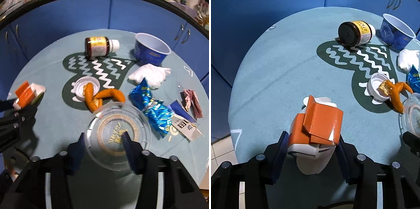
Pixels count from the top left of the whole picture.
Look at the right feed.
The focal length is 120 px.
Find the distance between the round table located at (271, 74) and the camera. Round it. Don't use digits.
Sixteen centimetres.
How far from the camera would you say pixel (245, 118) is? Round it. Don't use digits.
Thirteen centimetres.
How far away does pixel (289, 57) sit from the point where this was shot? Round it. Don't use digits.
Seventeen centimetres.
Let me know the depth of pixel (211, 139). Round it. Don't use digits.
Fifty-five centimetres.
camera to pixel (256, 88) distance pls
Round it. Don't use digits.
Fifteen centimetres.
Need depth of pixel (351, 162) from the camera. Round it. Don't use digits.
Seven centimetres.
From the camera, how far is pixel (337, 197)? Round it. Don't use digits.
Ten centimetres.
